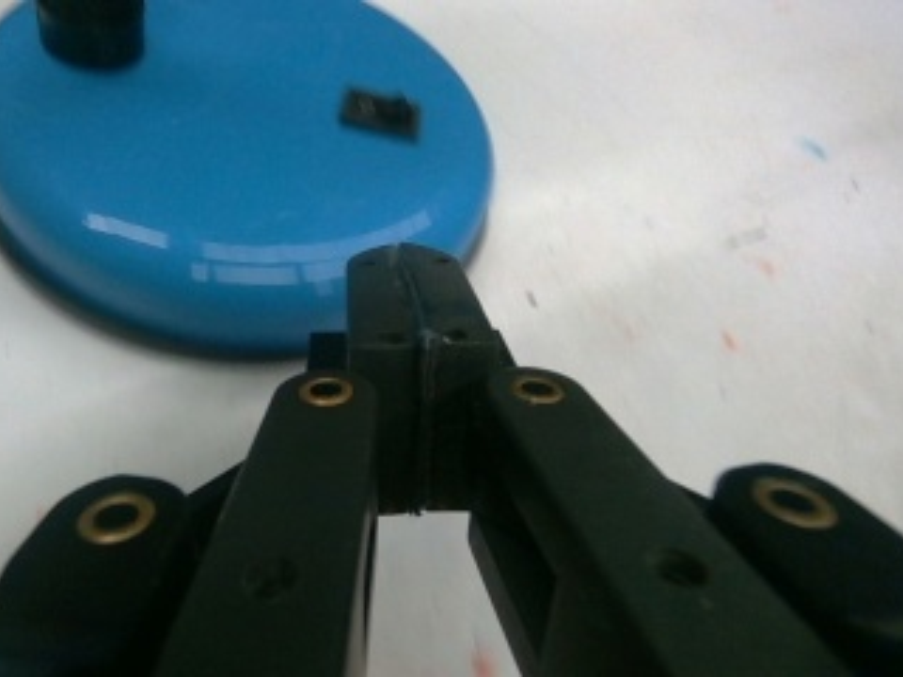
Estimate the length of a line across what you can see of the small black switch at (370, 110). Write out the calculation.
Actual size ≈ 2.1 cm
Opposite edges: (344, 105), (418, 120)
Size in the image = √((418 − 344)² + (120 − 105)²) = 76 px
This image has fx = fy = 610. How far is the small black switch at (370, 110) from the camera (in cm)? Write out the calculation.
Depth = focal length × actual size / size in the image = 610 × 2.1 / 76 = 16.9 cm
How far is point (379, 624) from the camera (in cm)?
12.0
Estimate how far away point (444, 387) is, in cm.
8.5
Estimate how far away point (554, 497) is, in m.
0.061
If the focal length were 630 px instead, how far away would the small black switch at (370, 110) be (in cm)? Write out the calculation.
Depth = focal length × actual size / size in the image = 630 × 2.1 / 76 = 17.4 cm
